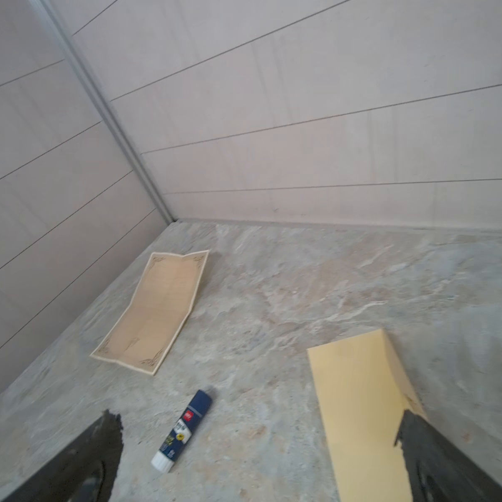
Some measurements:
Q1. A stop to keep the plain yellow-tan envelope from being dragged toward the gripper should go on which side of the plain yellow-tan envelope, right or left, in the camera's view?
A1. left

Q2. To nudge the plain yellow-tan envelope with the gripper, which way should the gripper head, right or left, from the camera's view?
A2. right

